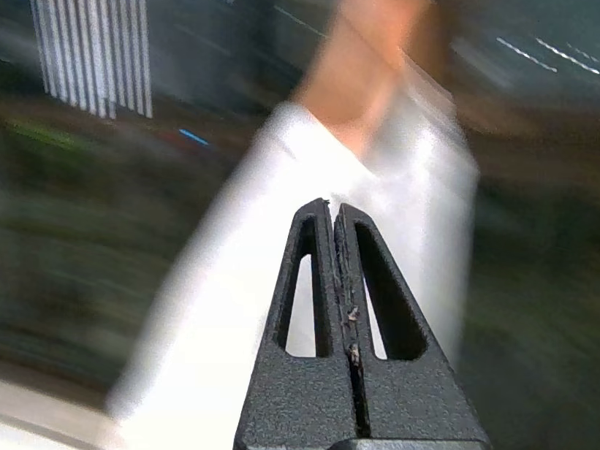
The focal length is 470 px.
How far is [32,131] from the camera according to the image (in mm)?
998

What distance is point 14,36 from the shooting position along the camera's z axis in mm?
985

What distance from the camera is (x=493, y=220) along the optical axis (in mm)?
811

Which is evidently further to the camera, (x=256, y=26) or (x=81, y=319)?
(x=81, y=319)

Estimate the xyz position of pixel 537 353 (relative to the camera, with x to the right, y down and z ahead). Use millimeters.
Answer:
(446, 241, 884)

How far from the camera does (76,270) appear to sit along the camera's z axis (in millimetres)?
1114

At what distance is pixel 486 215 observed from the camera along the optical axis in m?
0.812

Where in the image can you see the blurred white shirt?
[232,272]

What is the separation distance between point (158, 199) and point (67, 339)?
550 millimetres

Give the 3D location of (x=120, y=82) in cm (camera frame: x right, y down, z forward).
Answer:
(-36.4, -28.9, 95.2)

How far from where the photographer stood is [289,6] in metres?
0.809

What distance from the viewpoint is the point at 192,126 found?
0.887m

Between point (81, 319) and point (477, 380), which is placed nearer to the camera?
point (477, 380)

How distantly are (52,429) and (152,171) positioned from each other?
0.762 m

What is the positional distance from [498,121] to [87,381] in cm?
118.9

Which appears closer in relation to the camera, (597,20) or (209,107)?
(597,20)

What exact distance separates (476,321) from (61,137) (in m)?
0.913

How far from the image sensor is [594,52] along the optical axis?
68.8cm
